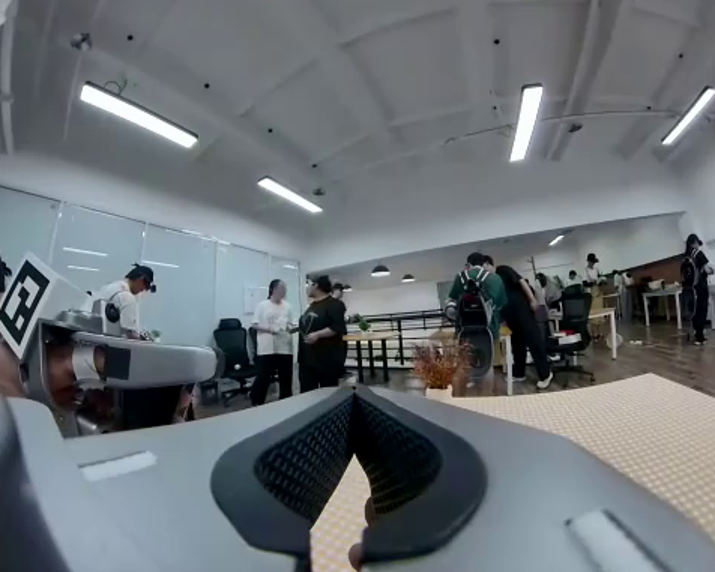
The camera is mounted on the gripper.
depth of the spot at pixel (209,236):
3.0 m
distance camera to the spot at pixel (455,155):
3.3 m
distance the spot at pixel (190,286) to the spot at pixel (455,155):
4.5 m
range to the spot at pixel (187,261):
2.7 m
